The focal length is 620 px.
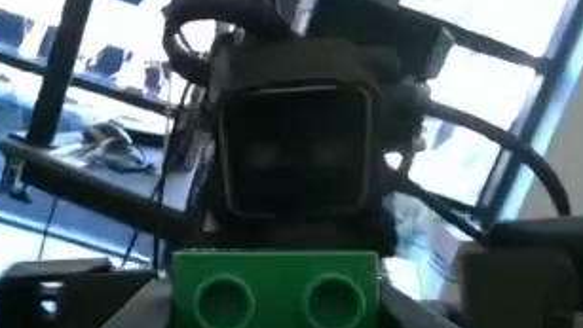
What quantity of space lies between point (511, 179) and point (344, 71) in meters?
3.536

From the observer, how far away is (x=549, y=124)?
10.674 feet

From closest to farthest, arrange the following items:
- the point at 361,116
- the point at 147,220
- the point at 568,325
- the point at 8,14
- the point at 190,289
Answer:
1. the point at 190,289
2. the point at 568,325
3. the point at 361,116
4. the point at 147,220
5. the point at 8,14

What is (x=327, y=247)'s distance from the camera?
0.204 metres

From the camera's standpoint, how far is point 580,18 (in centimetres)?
332.9

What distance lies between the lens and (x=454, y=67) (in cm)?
344.6

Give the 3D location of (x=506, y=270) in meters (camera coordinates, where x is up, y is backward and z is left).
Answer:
(-0.031, -0.183, -0.061)

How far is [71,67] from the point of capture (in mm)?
1043

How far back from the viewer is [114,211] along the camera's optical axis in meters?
0.975

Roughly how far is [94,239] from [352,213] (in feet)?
9.831

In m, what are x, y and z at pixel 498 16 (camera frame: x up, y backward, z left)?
(0.765, -3.403, -1.062)

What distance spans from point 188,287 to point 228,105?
0.378 feet

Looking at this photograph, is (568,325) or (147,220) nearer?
(568,325)

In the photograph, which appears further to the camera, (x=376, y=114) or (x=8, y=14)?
(x=8, y=14)

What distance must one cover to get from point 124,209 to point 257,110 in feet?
2.689

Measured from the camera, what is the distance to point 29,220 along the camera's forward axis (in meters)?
2.974

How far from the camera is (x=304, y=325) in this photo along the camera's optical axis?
0.297 feet

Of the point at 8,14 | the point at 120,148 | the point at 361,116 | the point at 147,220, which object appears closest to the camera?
the point at 361,116

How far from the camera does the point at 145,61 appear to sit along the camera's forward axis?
304.0 centimetres

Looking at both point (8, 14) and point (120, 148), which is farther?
point (8, 14)

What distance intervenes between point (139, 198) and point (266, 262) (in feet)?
2.990

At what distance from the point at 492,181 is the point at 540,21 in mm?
871

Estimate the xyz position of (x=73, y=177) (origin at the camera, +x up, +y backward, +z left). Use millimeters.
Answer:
(-22, -994, 366)
